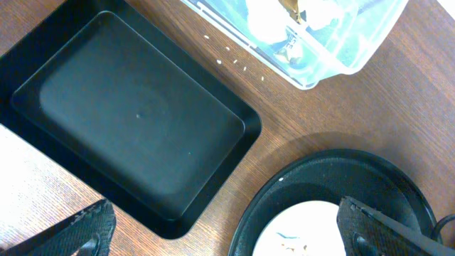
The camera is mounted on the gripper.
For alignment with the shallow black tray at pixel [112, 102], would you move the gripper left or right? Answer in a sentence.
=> The shallow black tray at pixel [112, 102] lies to the gripper's left.
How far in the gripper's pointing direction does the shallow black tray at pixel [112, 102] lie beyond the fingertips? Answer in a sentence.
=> In the pointing direction, the distance still to close between the jaws and the shallow black tray at pixel [112, 102] is 21.0 centimeters.
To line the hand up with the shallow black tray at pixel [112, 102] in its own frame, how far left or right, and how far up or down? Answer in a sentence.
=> The in-plane displacement from the gripper axis to the shallow black tray at pixel [112, 102] amounts to 14.9 centimeters to the left and 2.8 centimeters down.
